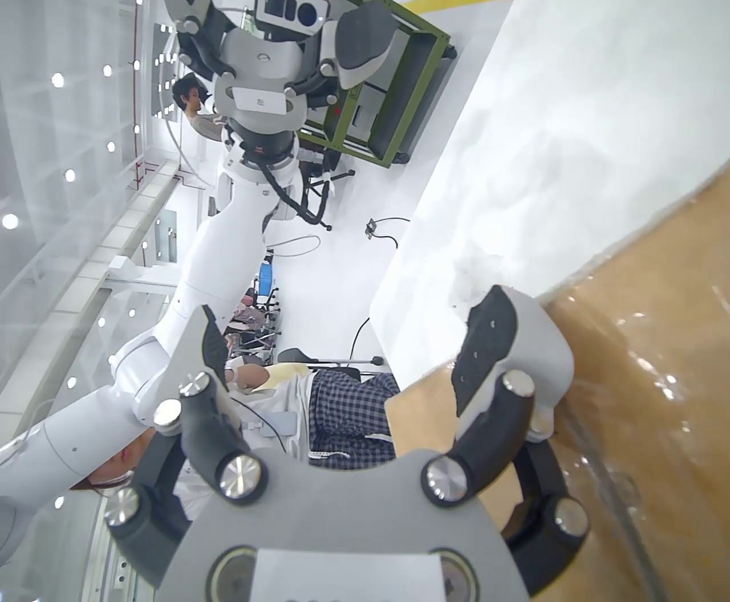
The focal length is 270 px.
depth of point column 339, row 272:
87 inches
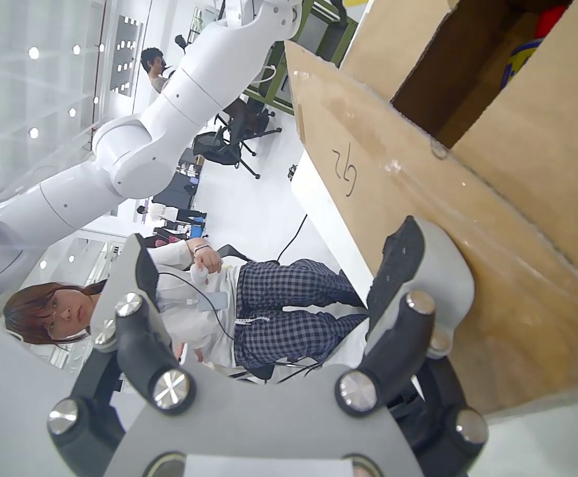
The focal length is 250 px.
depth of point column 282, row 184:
82 inches
